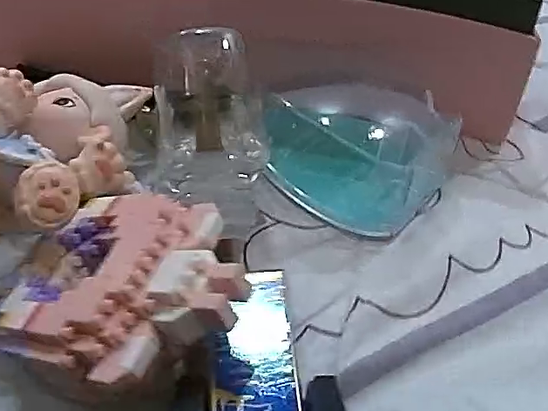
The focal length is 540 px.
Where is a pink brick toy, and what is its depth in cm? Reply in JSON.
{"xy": [106, 306], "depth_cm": 10.6}
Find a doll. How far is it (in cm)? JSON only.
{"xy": [48, 148], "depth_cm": 13.4}
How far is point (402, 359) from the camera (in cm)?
12.9
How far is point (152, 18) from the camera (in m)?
0.173
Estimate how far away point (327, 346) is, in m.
0.131
